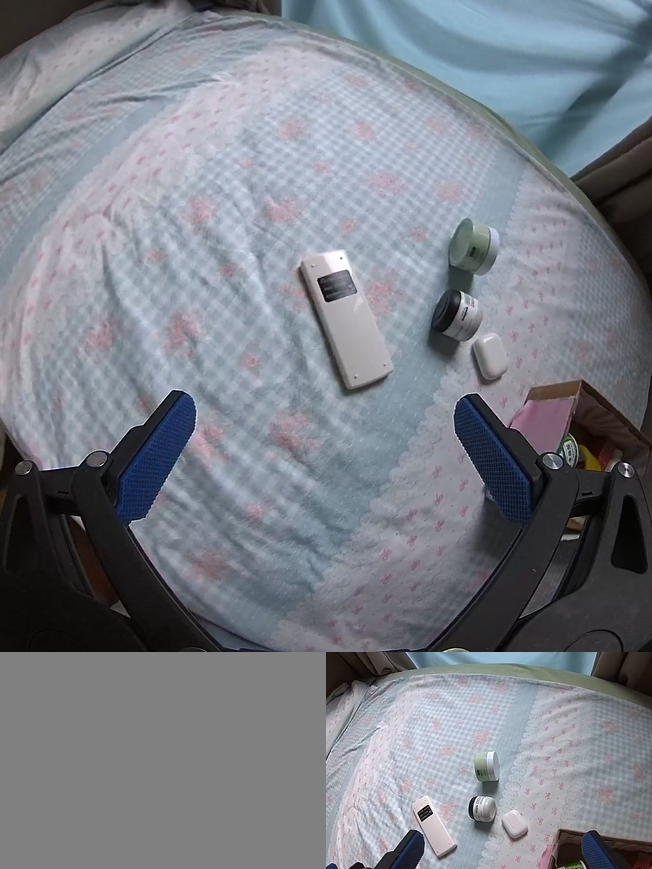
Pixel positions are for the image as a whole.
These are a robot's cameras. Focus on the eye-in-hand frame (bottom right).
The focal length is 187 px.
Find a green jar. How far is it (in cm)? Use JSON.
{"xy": [487, 766], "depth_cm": 40.9}
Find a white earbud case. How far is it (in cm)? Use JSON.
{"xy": [514, 824], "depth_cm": 39.7}
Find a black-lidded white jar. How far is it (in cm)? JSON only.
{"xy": [482, 809], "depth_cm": 38.9}
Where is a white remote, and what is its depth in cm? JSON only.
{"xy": [434, 826], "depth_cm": 42.4}
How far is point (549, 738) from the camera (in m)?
0.476
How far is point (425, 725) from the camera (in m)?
0.576
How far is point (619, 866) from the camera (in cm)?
7.1
